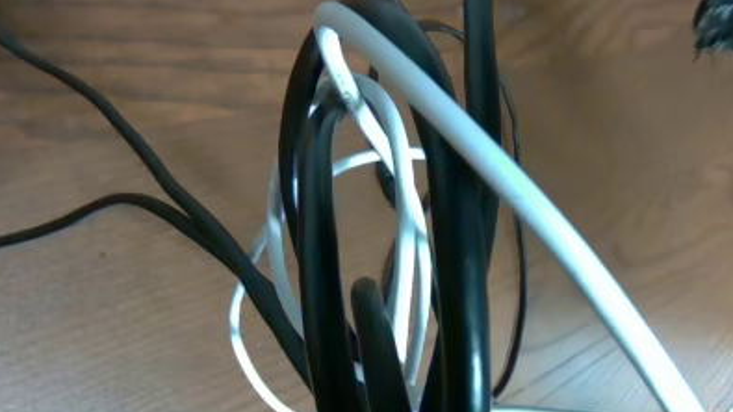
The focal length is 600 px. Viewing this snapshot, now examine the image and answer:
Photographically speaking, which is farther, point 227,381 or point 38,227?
point 227,381

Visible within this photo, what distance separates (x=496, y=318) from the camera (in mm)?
451

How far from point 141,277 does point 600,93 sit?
45.9cm

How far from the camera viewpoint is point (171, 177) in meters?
0.314

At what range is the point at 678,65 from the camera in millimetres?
694

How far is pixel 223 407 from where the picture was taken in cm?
31.6

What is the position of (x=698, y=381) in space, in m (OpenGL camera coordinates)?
(0.382, -0.201, -0.650)

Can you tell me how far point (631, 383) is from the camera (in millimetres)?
563

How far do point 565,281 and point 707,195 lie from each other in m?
0.327

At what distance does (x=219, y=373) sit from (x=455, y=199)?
0.894 ft

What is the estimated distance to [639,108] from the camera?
622mm

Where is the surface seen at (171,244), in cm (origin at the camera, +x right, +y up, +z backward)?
(-9.7, -2.0, -31.0)

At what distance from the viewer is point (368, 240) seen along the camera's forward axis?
386mm

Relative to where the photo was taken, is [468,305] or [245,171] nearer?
[468,305]

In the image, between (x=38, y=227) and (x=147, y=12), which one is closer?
(x=38, y=227)

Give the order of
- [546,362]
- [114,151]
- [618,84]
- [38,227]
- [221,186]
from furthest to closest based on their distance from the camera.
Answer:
1. [618,84]
2. [546,362]
3. [221,186]
4. [114,151]
5. [38,227]

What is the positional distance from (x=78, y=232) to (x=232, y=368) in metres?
0.102

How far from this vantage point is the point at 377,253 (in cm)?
38.8

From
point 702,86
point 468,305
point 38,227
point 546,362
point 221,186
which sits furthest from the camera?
point 702,86

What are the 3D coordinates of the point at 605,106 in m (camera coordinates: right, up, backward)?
(0.236, 0.097, -0.583)

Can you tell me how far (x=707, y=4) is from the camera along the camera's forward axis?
0.488 feet

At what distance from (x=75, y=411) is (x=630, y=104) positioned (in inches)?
22.13

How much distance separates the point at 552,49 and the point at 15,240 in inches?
17.28
